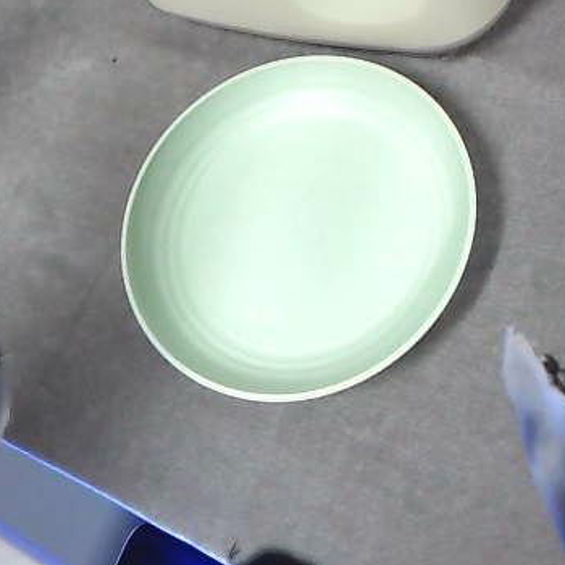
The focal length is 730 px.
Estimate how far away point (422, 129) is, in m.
0.392
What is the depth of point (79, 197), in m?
0.471
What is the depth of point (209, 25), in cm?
47.6
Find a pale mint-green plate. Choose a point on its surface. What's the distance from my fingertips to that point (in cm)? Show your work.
Where the fingertips would meet: at (262, 365), depth ≈ 13.4 cm
Pale mint-green plate: at (302, 210), depth ≈ 40.8 cm
Forward = object depth - fingertip depth = 40.8 - 13.4 = 27.4 cm
Right of the fingertips ≈ 2.2 cm
Down from the fingertips ≈ -3.4 cm
Distance = √(forward² + right² + down²) = √(27.4² + 2.2² + (-3.4)²) = 27.7 cm
